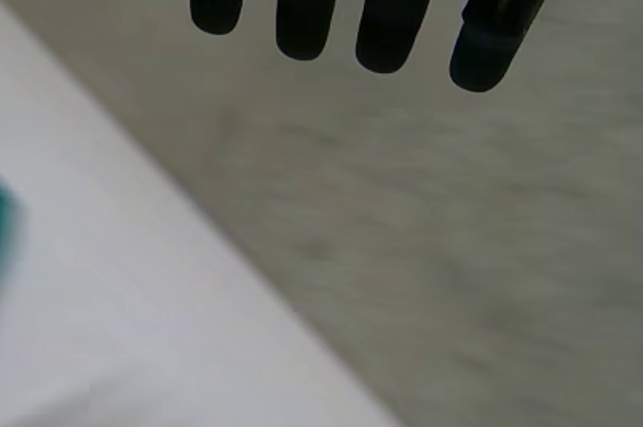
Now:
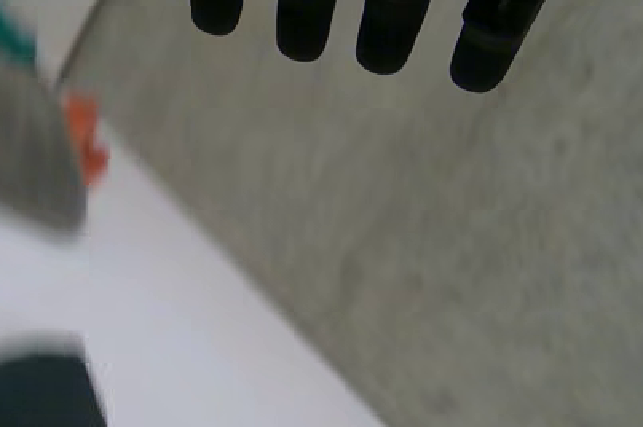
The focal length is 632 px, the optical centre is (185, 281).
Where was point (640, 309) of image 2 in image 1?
[503, 148]
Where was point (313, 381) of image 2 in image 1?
[190, 230]
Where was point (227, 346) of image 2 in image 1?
[98, 185]
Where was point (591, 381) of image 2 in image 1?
[454, 221]
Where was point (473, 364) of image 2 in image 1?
[347, 210]
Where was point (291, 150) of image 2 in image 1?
out of view
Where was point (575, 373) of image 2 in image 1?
[441, 214]
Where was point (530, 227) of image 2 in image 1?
[407, 67]
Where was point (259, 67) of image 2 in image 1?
out of view
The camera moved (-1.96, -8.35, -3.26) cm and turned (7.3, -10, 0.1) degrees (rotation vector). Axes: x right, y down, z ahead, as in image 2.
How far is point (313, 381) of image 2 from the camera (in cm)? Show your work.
Same point in image 1: (190, 230)
Lens distortion: small
Corrected for the turn = (190, 230) rotated by (-7.3, 10, -0.1) degrees = (302, 311)
Shift in y = 311 - 381 = -70 px
Pixels from centre = 311 - 281 = 30 px
Depth = (focal length * move down - pixels from centre * move ahead) / shift = (632 * (-8.35) - 30 * (-3.26)) / (-70) = (-5277.2 - (-97.8)) / (-70) = -5179.4 / (-70) = 74.0 cm
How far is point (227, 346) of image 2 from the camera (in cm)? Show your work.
Same point in image 1: (98, 185)
Lens distortion: small
Corrected for the turn = (98, 185) rotated by (-7.3, 10, -0.1) degrees = (209, 267)
Shift in y = 267 - 346 = -79 px
Pixels from centre = 267 - 281 = -14 px
Depth = (focal length * move down - pixels from centre * move ahead) / shift = (632 * (-8.35) - (-14) * (-3.26)) / (-79) = (-5277.2 - 45.64) / (-79) = -5322.84 / (-79) = 67.4 cm
